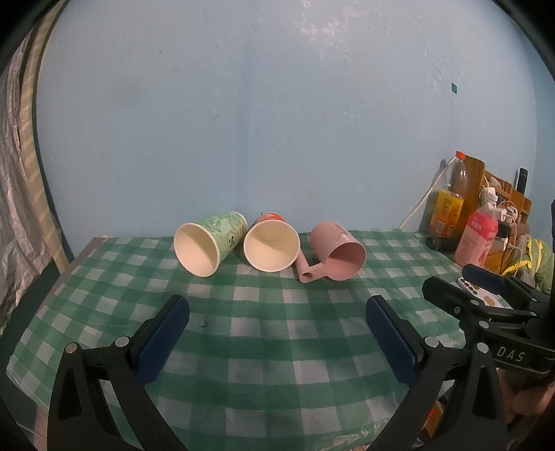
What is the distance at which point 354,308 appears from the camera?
0.28 meters

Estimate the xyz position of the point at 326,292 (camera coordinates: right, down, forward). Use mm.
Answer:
(78, 89, 311)

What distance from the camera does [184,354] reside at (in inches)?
7.59

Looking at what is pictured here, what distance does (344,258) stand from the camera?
0.36 metres

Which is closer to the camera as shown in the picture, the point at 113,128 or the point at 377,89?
the point at 113,128

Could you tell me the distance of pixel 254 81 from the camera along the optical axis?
0.31 m

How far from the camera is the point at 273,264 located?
1.175ft

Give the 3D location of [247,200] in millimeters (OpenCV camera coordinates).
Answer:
(-57, -67, 422)

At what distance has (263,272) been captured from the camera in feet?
1.13

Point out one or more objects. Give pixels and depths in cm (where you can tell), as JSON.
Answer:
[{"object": "green checked tablecloth", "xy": [263, 333], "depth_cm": 23.5}, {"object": "green paper cup", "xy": [208, 243]}, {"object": "pink plastic mug", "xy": [338, 255]}, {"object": "red paper cup", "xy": [271, 245], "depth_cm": 38.8}]

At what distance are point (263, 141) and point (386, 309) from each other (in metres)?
0.36

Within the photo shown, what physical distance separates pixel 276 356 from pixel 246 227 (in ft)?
0.83

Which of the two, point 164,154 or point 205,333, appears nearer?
point 205,333

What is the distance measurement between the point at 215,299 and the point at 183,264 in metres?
0.09

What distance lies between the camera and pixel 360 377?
182mm

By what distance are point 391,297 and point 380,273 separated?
2.70 inches

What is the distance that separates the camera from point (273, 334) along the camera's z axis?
23.6 cm

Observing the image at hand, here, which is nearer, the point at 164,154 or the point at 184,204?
the point at 164,154
